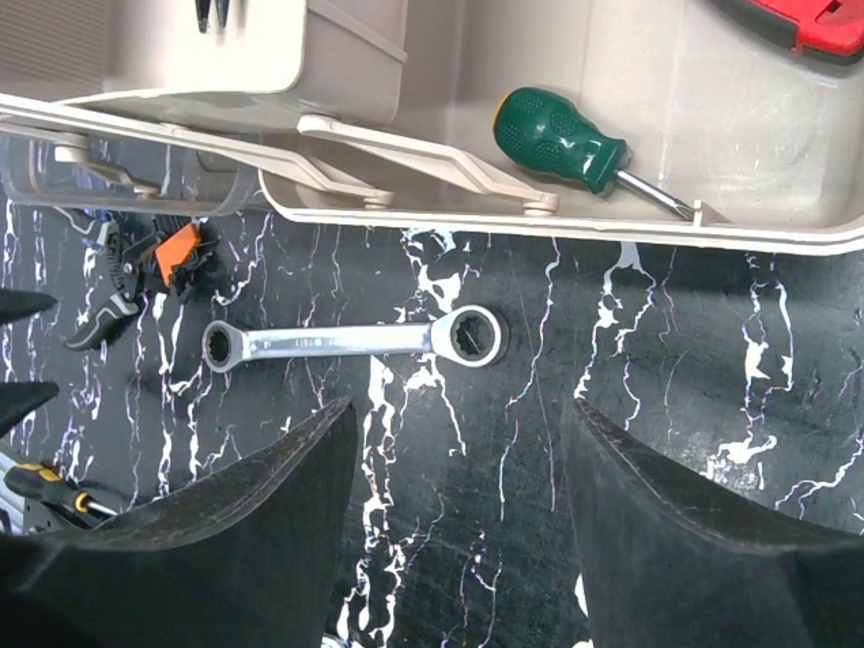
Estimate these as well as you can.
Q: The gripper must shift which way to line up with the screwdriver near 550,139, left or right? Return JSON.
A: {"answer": "right"}
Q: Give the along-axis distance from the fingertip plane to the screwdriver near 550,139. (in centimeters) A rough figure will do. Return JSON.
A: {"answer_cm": 14}
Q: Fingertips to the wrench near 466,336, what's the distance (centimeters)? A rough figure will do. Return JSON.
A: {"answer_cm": 16}
